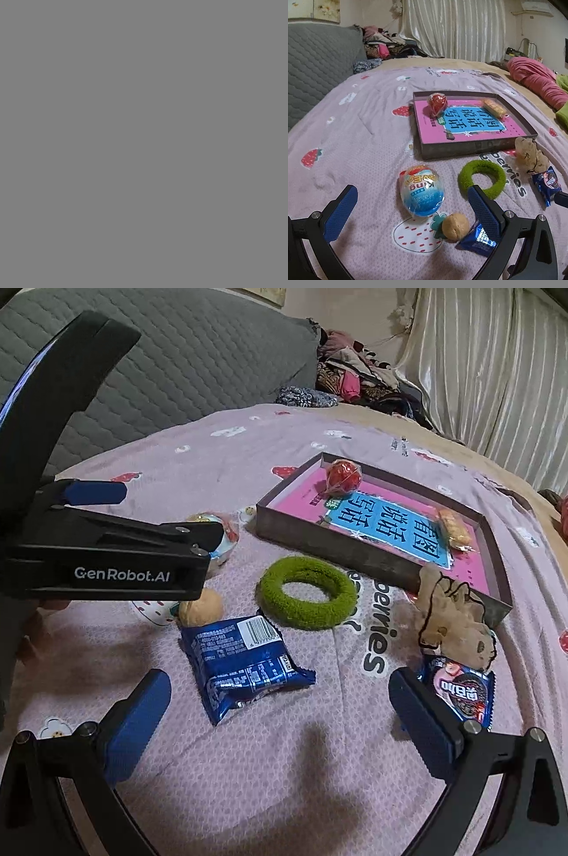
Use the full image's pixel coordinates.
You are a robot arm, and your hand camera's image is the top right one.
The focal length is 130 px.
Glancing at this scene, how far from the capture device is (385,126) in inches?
11.56

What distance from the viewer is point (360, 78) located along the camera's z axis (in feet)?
2.006

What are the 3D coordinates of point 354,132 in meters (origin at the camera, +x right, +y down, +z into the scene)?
(-0.165, -0.019, 0.268)

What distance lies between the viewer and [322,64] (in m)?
0.506

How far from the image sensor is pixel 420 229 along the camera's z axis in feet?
0.435

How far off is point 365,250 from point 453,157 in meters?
0.205

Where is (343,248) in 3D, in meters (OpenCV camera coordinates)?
(-0.100, 0.133, 0.095)

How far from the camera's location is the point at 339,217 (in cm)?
6.5

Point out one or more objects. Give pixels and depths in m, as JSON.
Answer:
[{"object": "pale pink waffle-knit blanket", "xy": [364, 120], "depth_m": 0.307}, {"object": "shallow dark cardboard tray", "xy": [476, 148], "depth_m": 0.242}, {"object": "glossy pink-and-blue book", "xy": [461, 127], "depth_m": 0.304}, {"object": "wrinkled walnut", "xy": [455, 225], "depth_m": 0.124}, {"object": "smooth plastic egg", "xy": [422, 192], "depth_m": 0.133}, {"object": "small orange biscuit pack", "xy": [494, 107], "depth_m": 0.343}]

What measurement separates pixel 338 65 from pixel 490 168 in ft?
3.420

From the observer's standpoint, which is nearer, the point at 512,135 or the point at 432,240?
the point at 432,240

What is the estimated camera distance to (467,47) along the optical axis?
7.024 ft

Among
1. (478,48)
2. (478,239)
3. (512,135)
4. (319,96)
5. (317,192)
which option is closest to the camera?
(478,239)

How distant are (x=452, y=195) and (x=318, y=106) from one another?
1.800ft

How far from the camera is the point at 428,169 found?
0.159 m

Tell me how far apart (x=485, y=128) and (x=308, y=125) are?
1.631 ft

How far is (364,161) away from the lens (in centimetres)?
20.9

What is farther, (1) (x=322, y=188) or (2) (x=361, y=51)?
(2) (x=361, y=51)
